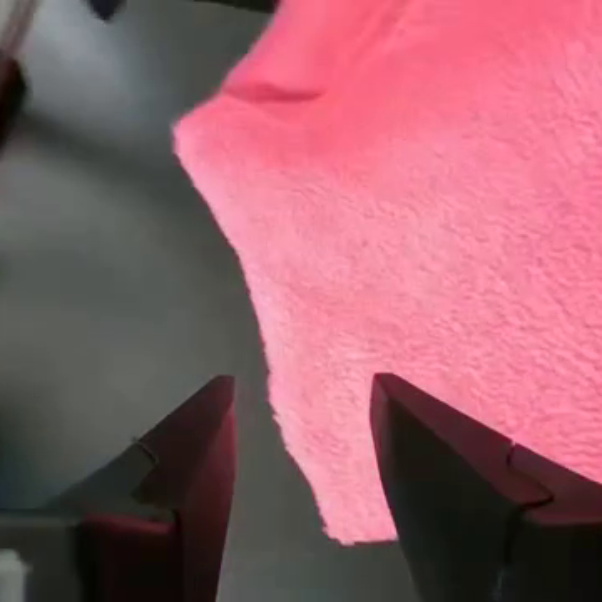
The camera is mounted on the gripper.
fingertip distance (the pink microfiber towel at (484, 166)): 9.7 centimetres.
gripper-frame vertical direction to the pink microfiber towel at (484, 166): Up.
